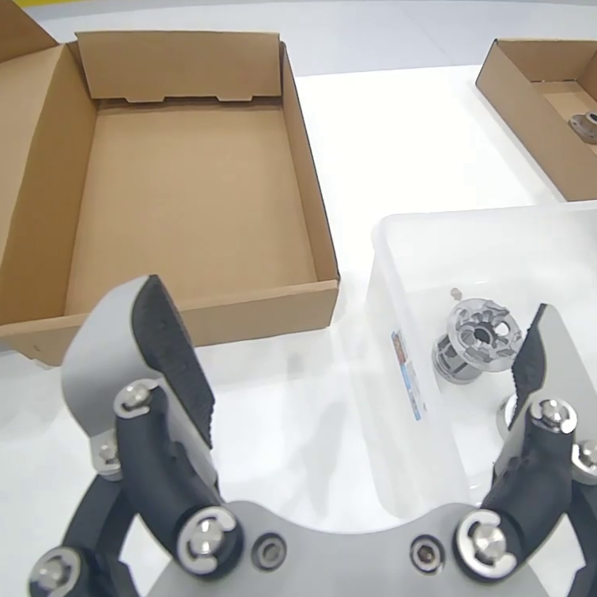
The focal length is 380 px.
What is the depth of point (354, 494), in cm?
26.5
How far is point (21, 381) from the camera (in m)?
0.275
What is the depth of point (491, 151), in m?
0.456
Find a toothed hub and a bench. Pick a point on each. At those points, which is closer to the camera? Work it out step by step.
Toothed hub: at (477, 341), depth: about 27.5 cm
Bench: at (385, 130), depth: about 45.1 cm
Compare the depths: 27.5 < 45.1
Closer: toothed hub
